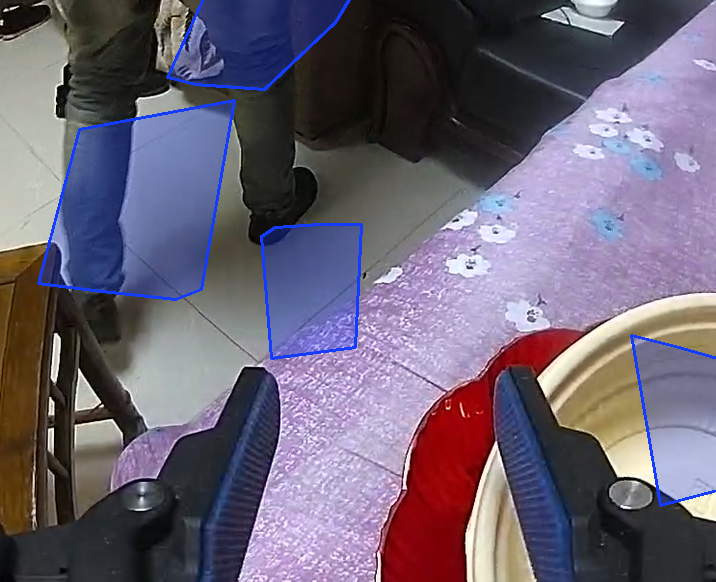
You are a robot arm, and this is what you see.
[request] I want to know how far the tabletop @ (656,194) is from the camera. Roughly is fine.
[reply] approximately 34 cm
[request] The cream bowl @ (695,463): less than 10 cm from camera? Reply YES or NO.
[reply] NO
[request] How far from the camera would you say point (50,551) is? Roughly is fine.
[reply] approximately 7 cm
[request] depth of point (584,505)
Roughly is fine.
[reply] approximately 8 cm
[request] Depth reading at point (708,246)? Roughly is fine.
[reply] approximately 31 cm
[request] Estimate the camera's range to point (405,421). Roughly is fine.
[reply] approximately 23 cm
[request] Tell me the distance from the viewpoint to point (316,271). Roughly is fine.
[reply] approximately 130 cm
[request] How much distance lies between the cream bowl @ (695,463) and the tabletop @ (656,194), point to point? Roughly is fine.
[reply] approximately 22 cm
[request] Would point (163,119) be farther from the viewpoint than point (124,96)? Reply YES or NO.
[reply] YES
